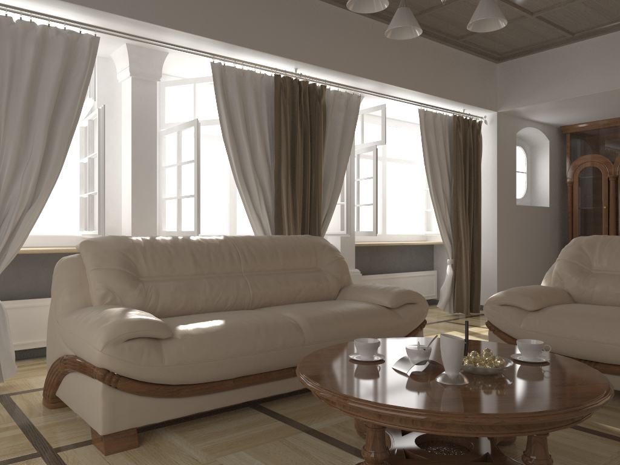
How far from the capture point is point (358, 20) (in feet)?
15.6

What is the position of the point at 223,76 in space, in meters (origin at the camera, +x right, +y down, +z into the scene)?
(-0.66, -1.20, 4.13)

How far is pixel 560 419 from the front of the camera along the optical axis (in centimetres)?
157

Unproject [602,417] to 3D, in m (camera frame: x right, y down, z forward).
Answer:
(1.45, 0.92, 2.66)

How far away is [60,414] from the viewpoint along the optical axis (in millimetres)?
2703

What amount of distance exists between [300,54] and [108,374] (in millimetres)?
3043

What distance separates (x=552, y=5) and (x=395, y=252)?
301cm

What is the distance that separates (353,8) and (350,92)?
3185 mm

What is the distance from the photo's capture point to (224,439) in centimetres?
237

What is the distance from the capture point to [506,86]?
19.9ft

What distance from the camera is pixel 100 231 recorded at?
12.1ft

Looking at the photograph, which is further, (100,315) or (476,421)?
(100,315)

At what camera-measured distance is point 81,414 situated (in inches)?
94.6

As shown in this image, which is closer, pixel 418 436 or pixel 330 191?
pixel 418 436

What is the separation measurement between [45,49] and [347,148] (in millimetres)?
2558

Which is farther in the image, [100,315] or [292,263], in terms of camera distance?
[292,263]

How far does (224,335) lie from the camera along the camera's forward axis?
8.37 feet

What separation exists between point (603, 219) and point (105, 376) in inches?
249

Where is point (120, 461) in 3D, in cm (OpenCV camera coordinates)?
(-76, 92, 215)

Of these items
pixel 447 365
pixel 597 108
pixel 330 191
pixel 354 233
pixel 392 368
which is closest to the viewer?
pixel 447 365

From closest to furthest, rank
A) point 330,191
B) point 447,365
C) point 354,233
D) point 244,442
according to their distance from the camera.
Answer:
point 447,365, point 244,442, point 330,191, point 354,233

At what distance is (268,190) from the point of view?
4369 mm

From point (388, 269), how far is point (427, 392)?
4.60 m
